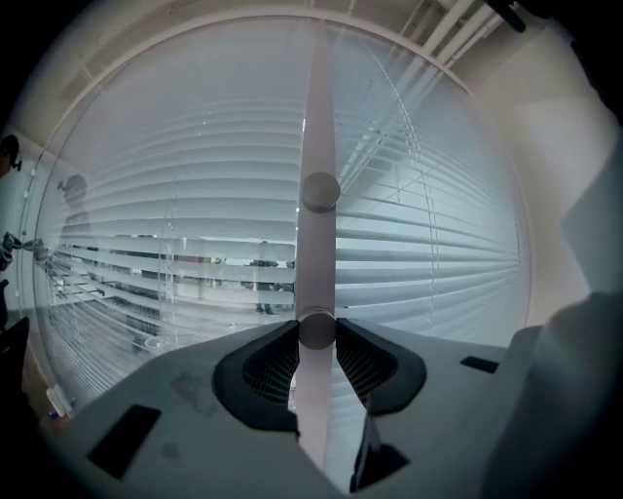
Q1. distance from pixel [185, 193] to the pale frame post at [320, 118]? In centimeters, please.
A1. 17.2

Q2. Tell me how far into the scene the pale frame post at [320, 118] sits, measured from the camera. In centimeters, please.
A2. 14.0

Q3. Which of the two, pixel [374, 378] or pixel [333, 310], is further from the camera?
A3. pixel [333, 310]

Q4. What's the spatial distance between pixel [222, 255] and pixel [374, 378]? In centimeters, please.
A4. 14.4

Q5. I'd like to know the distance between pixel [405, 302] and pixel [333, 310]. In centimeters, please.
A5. 9.9

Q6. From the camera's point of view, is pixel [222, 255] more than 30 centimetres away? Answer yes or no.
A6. No

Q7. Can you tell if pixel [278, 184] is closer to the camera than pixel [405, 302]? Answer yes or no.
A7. Yes

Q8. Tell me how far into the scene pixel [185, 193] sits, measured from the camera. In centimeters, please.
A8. 11.6

